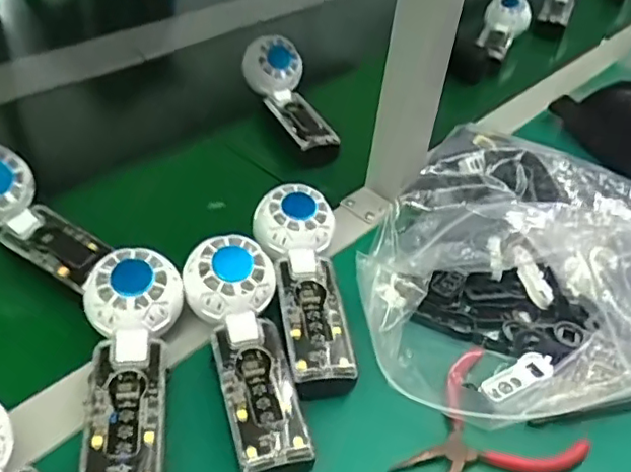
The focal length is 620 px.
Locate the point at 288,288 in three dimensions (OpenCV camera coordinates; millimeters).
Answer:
(-19, 37, 446)

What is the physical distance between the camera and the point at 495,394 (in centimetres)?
43.0

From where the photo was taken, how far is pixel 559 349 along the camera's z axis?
1.456 feet

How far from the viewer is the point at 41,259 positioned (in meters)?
0.457

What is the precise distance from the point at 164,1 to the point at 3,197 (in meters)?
0.976

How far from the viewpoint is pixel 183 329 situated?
44.9 centimetres

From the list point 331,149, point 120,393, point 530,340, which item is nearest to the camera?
point 120,393

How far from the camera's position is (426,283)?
0.472 meters

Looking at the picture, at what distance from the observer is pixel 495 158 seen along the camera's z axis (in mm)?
581

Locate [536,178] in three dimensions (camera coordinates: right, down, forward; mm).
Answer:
(204, -53, 576)

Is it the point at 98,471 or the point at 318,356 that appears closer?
the point at 98,471

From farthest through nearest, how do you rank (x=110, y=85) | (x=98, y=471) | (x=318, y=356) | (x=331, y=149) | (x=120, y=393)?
(x=110, y=85) > (x=331, y=149) > (x=318, y=356) > (x=120, y=393) > (x=98, y=471)

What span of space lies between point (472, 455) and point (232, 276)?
0.626 ft

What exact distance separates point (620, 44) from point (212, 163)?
23.47 inches

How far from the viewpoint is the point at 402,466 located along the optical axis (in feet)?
1.255

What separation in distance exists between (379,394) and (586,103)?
45.4 cm

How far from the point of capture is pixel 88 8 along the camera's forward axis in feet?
4.245

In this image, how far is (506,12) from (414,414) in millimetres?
695

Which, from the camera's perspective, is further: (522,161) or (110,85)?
(110,85)

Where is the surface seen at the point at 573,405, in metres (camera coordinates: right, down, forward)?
(0.168, 0.110, 0.405)

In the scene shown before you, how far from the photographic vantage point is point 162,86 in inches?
61.61

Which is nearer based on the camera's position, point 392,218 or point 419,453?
point 419,453

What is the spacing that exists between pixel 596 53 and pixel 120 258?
28.07 inches
